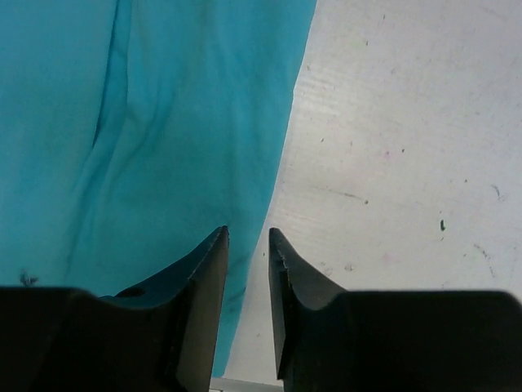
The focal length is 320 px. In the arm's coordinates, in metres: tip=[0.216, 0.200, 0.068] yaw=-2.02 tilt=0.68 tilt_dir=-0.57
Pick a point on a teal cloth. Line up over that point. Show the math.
Teal cloth: at (163, 122)
Where the gripper would land: (242, 209)
Offset right in the picture ~ -0.045 m
Offset up in the picture ~ 0.053 m
Picture right, in the arm's axes = (cos(yaw), sin(yaw)) = (cos(-2.02), sin(-2.02)) = (-0.434, -0.901)
Picture up, in the arm's axes = (-sin(yaw), cos(yaw)) = (0.901, -0.434)
Move = offset right * picture right + offset up * picture up = -0.045 * (-0.434, -0.901) + 0.053 * (0.901, -0.434) = (0.067, 0.018) m
New position = tip + move = (0.216, 0.200) + (0.067, 0.018) = (0.283, 0.218) m
Length of the move = sqrt(0.067**2 + 0.018**2) = 0.069 m
Lined up to begin with (within 0.02 m)? 0.069 >= 0.02, so no
